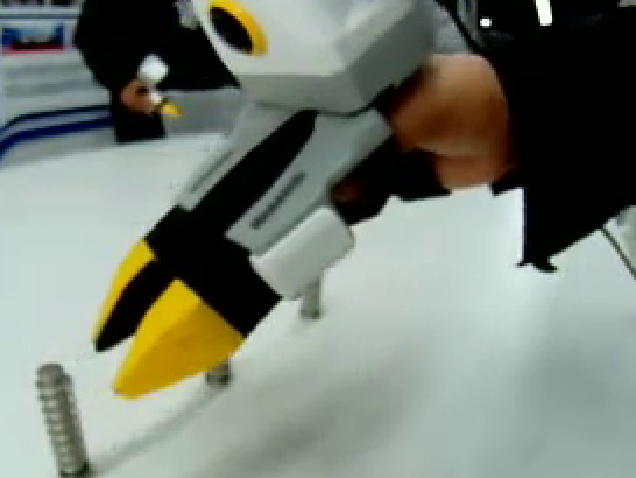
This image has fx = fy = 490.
| further back: point 24,341 or point 75,87 | Point 75,87. |
| distance camera to point 497,218 | 66 centimetres. |
| which farther point 599,346 vs point 338,94 | Point 599,346. |
| sensor-to-point 485,327 distance | 35 centimetres. |
| depth reading for point 82,350 | 28 centimetres. |
